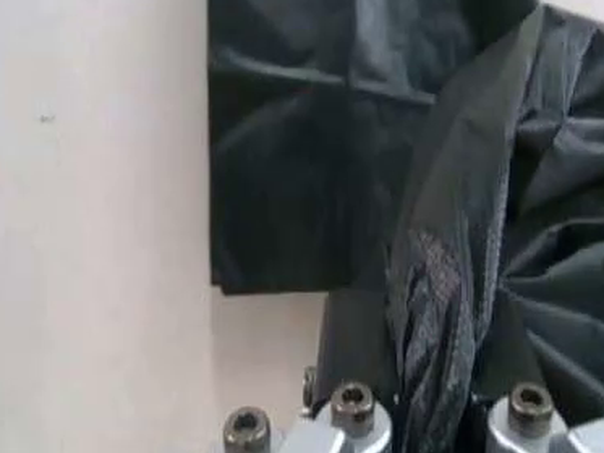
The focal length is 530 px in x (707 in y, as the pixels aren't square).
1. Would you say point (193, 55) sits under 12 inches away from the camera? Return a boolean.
False
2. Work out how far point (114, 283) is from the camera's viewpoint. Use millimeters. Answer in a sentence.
The estimated depth of point (114, 283) from the camera is 436 millimeters.
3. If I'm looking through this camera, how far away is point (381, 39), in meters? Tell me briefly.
The z-distance from the camera to point (381, 39) is 0.414 meters.
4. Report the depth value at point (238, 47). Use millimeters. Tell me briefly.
Point (238, 47) sits 392 millimeters from the camera.
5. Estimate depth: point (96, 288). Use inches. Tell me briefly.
Point (96, 288) has a depth from the camera of 17.1 inches.
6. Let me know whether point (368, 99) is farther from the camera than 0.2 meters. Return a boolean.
True
